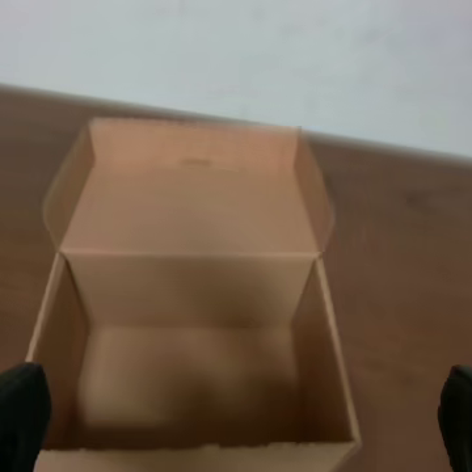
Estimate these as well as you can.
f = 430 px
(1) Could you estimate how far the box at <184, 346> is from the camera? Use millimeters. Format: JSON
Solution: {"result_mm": 371}
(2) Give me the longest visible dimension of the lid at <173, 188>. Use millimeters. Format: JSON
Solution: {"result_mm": 208}
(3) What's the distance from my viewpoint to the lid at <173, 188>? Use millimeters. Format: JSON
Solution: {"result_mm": 380}
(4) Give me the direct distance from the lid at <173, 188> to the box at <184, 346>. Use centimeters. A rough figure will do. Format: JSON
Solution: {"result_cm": 14}
